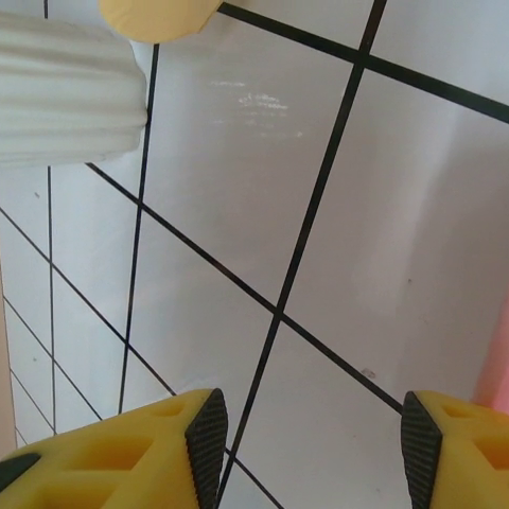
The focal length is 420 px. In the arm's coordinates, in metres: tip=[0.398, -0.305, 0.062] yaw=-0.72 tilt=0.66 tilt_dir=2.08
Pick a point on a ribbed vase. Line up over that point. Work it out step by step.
Ribbed vase: at (51, 95)
Going straight down, the gripper lands at: (413, 327)
Offset right in the image ≈ -0.132 m
Offset up in the image ≈ 0.076 m
Image right, in the arm's axes = (cos(yaw), sin(yaw)) = (cos(-0.72), sin(-0.72)) = (0.752, -0.659)
Image up, in the arm's axes = (-sin(yaw), cos(yaw)) = (0.659, 0.752)
Move = offset right × image right + offset up × image up = -0.132 × (0.752, -0.659) + 0.076 × (0.659, 0.752) = (-0.049, 0.144) m
Target = tip + move = (0.398, -0.305) + (-0.049, 0.144) = (0.349, -0.161) m
Length of the move = √((-0.049)² + 0.144²) = 0.152 m
Already lined up (within 0.02 m)? 0.152 ≥ 0.02, so no
